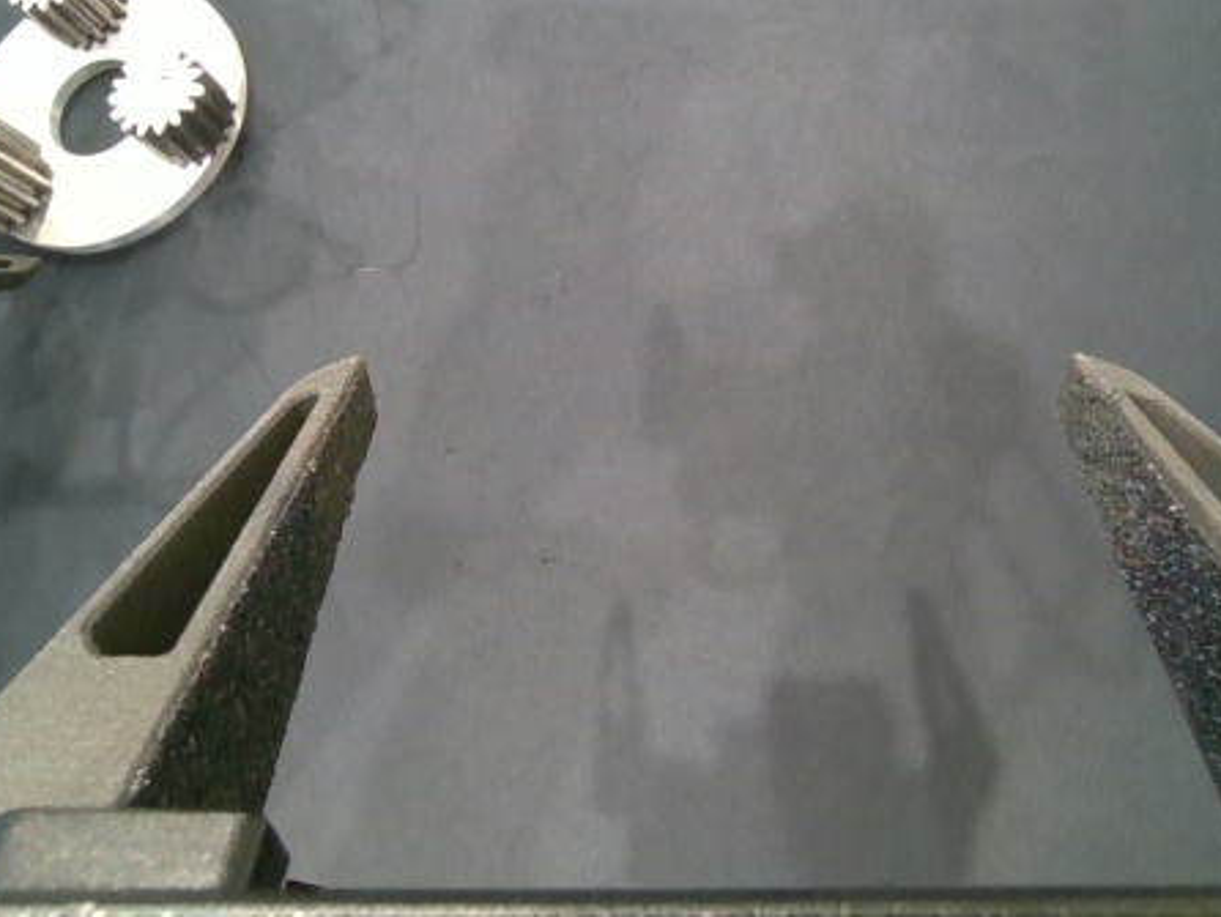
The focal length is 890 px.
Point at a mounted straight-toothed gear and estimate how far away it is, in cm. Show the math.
Location: (173, 108)
Opposite edges: (146, 144), (199, 64)
Size in pixels = √((199 − 146)² + (144 − 64)²) = 96 px
Physical size ≈ 3.8 cm
Depth = focal length × physical size ÷ size in pixels = 890 × 3.8 ÷ 96 = 35.2 cm
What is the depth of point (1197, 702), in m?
0.093
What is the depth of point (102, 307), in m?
0.367
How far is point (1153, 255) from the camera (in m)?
0.301
